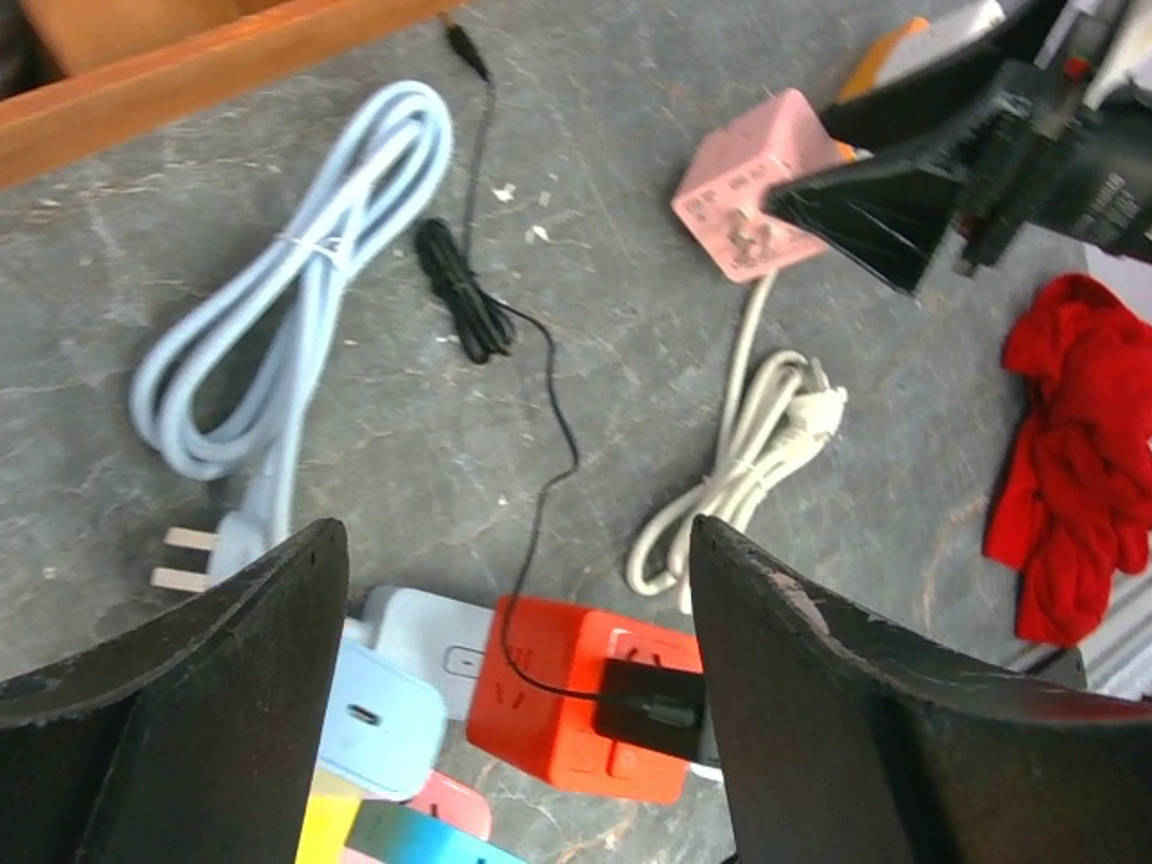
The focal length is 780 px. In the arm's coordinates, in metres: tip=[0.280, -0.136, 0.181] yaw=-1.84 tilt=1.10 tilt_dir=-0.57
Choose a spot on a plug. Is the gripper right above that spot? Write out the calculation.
Plug: pixel (245, 535)
Spot straight below the gripper: (286, 535)
Gap right in the picture ~ -0.022 m
Gap up in the picture ~ 0.000 m
Picture right, in the arm's axes = (cos(yaw), sin(yaw)) = (cos(-1.84), sin(-1.84)) = (-0.266, -0.964)
Picture up, in the arm's axes = (-sin(yaw), cos(yaw)) = (0.964, -0.266)
Move = gap right * picture right + gap up * picture up = -0.022 * (-0.266, -0.964) + 0.000 * (0.964, -0.266) = (0.006, 0.021) m
New position = tip + move = (0.280, -0.136) + (0.006, 0.021) = (0.286, -0.115) m
Distance to move = sqrt(0.006**2 + 0.021**2) = 0.022 m
Lined up (within 0.02 m)? 0.022 >= 0.02, so no
